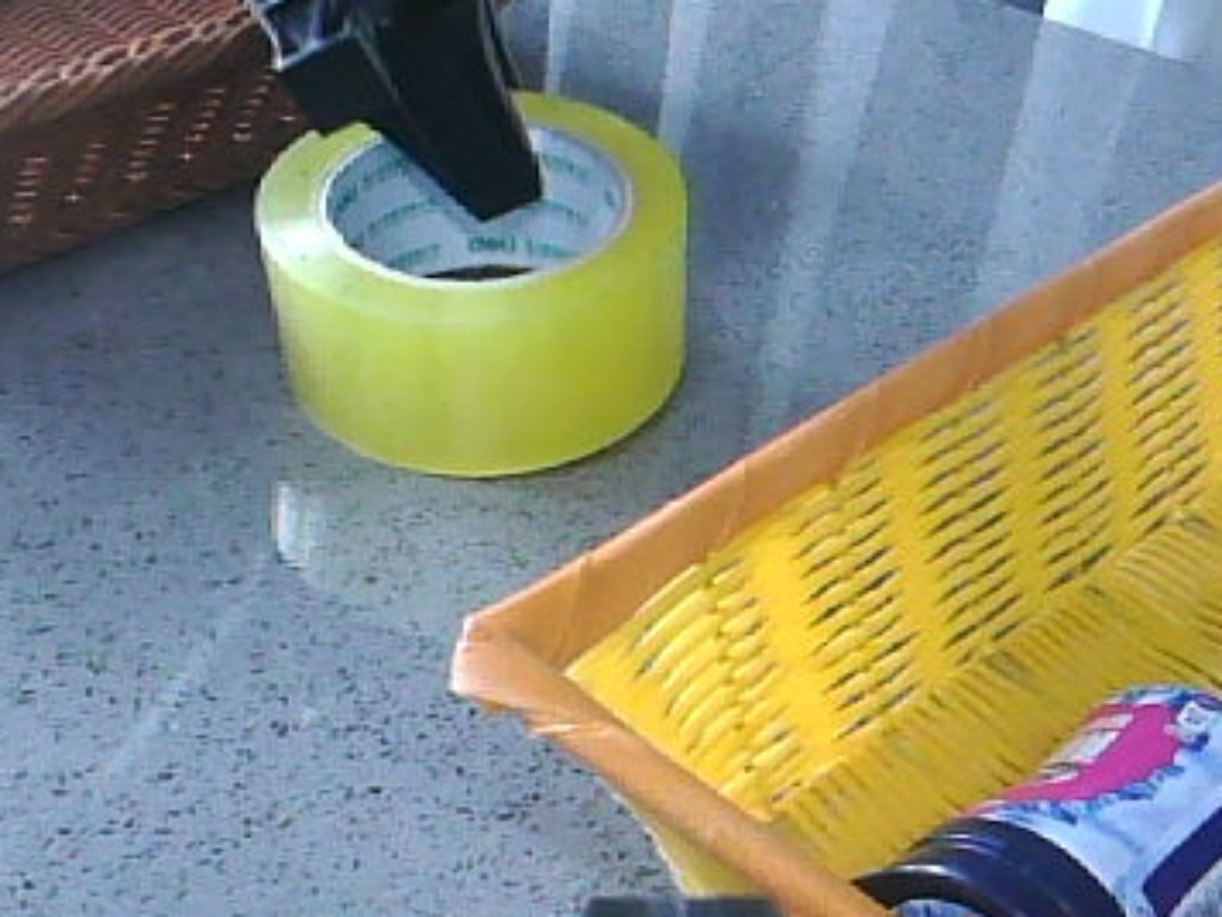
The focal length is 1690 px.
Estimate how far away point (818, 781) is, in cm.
34.6
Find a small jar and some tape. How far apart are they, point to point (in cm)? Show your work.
Small jar: at (1089, 887), depth ≈ 26.7 cm
Tape: at (465, 348), depth ≈ 40.7 cm
Difference across the image ≈ 15.8 cm
Depth difference = 40.7 − 26.7 = 14.0 cm
Straight-line distance = √(difference across the image² + depth difference²) = √(15.8² + 14.0²) = 21.1 cm
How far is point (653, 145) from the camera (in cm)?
45.9
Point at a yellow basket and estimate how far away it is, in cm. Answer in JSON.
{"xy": [1196, 461], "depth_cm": 44.3}
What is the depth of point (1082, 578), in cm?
41.1
